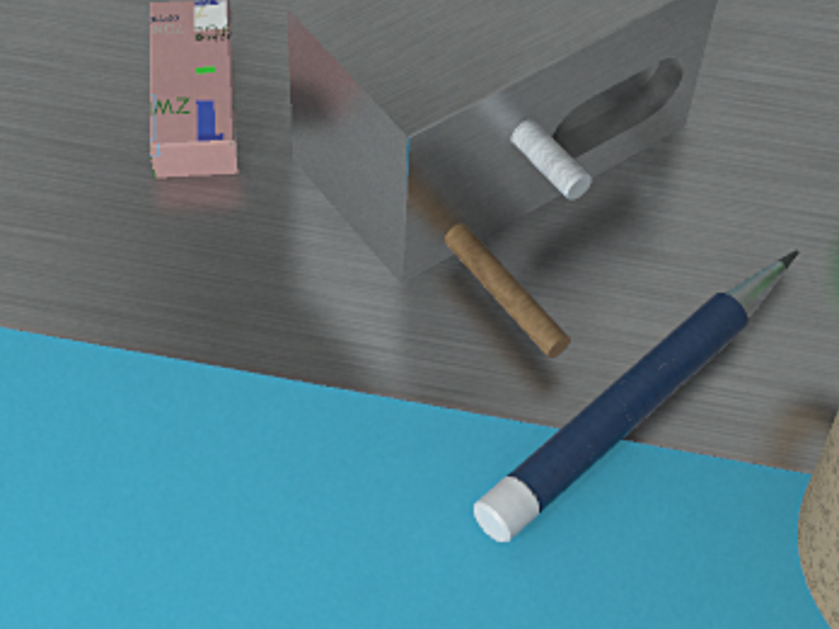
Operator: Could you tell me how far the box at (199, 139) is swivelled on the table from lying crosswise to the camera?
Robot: 84 degrees
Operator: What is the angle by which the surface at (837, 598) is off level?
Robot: 88 degrees
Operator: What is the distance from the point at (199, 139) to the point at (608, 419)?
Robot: 14.9 cm
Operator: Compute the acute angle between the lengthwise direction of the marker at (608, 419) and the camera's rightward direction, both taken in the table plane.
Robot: 45 degrees
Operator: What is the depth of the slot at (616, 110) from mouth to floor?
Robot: 0.9 cm
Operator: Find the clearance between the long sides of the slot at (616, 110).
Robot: 2.5 cm
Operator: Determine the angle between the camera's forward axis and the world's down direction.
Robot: 35 degrees
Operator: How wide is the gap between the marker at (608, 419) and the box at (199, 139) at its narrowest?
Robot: 13.2 cm
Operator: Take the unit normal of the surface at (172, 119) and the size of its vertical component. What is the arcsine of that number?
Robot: 90 degrees
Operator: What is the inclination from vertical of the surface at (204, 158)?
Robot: 0 degrees
